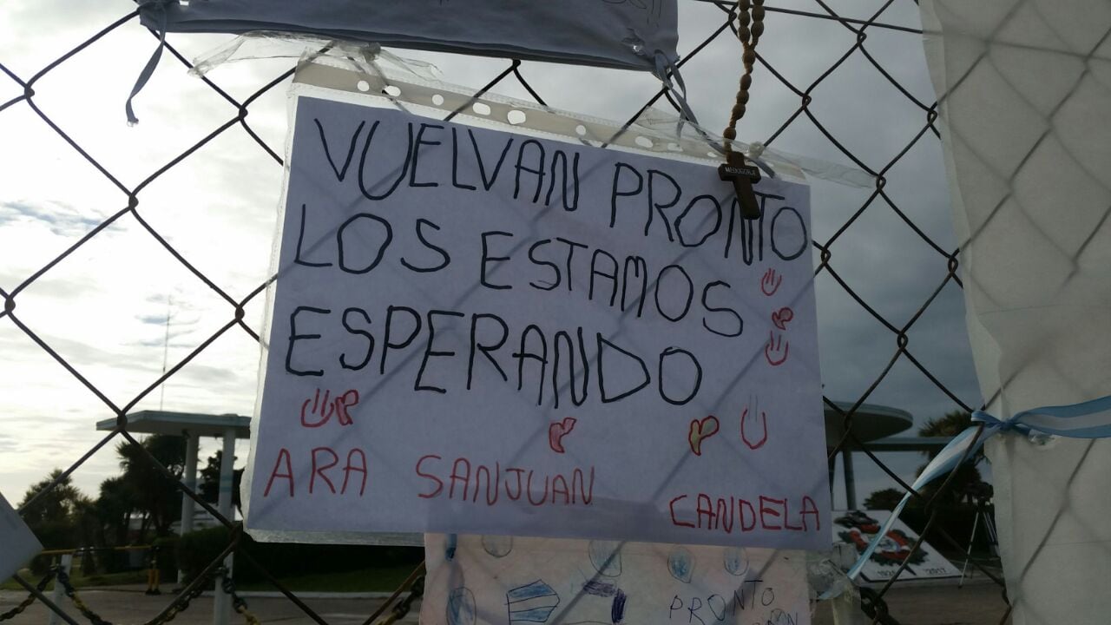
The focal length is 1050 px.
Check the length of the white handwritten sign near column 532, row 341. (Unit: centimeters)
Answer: That's around 29.5cm.
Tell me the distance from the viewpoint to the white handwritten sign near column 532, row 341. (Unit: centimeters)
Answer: It's 56.2cm away.
